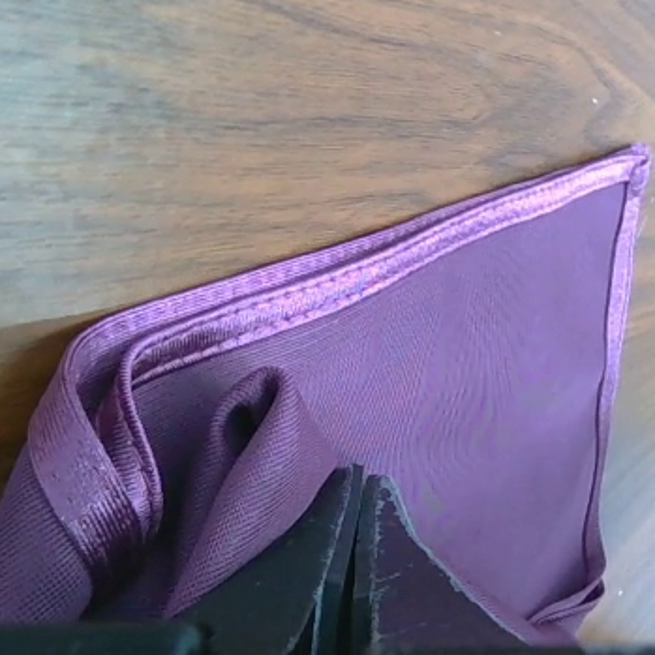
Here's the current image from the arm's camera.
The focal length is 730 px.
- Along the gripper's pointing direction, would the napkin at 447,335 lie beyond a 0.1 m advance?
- No
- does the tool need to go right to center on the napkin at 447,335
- Yes
